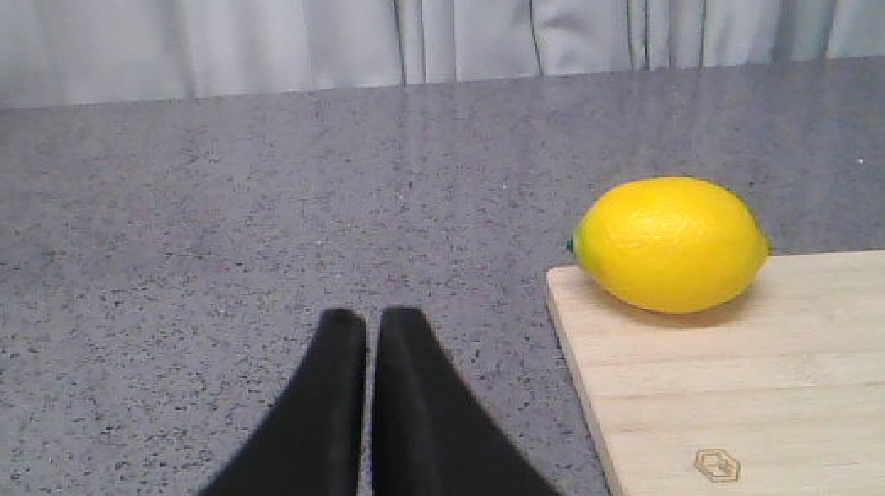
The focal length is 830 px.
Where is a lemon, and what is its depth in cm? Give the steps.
Pixel: (673, 243)
Endpoints: (633, 306), (709, 183)
Apparent size = sqrt((709 - 633)^2 + (306 - 183)^2) = 145 px
Real size ≈ 7.1 cm
Distance = focal length * real size / apparent size = 830 * 7.1 / 145 = 40.6 cm
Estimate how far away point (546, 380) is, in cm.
40.7
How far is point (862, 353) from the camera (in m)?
0.386
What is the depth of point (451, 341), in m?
0.436
